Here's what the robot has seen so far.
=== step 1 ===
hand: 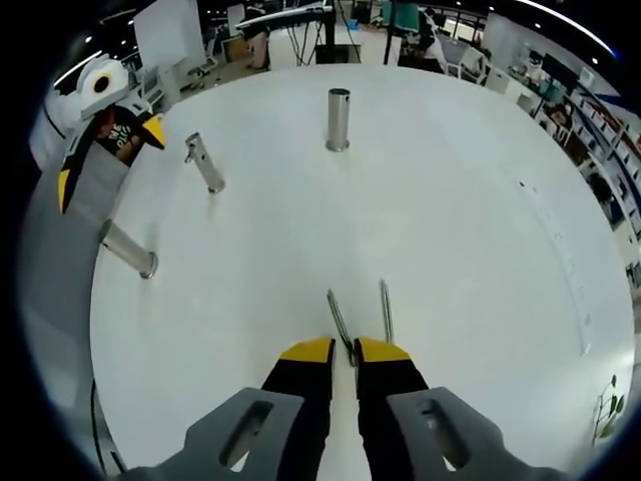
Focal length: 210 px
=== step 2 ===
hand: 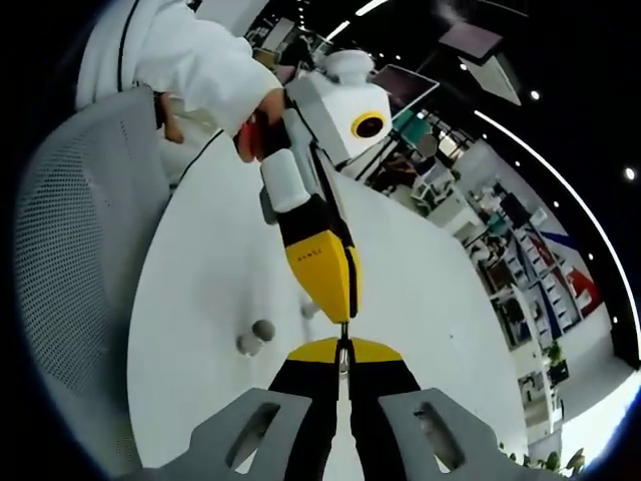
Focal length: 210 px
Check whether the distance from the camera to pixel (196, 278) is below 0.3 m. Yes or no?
Yes.
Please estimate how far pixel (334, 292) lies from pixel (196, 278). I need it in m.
0.181 m.
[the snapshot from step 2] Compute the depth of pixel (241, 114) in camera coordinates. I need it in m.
0.136 m.
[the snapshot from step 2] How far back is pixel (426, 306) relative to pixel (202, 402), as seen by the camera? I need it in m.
0.303 m.
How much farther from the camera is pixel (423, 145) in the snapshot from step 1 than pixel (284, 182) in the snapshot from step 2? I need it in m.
0.116 m.
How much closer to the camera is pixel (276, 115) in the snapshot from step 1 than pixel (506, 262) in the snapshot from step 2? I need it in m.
3.474 m.
